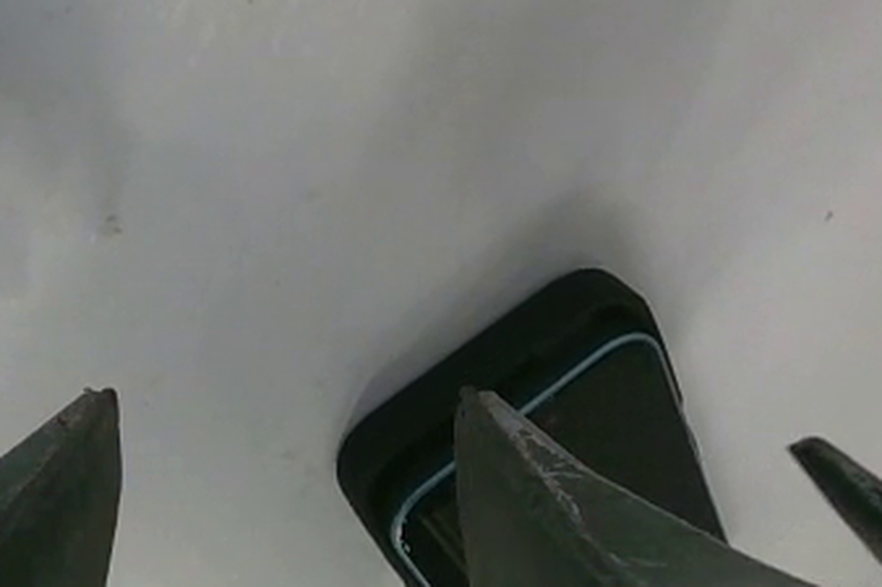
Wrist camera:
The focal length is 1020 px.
Operator: Tell me how much farther the gripper must advance to line up with the phone. No need to be exact. Tell me briefly.
Robot: Looks like 4 centimetres.
Operator: In which direction and by how much should the end effector translate sideways to align with the phone? No need to be exact. Tell me briefly.
Robot: Around 6 centimetres to the right.
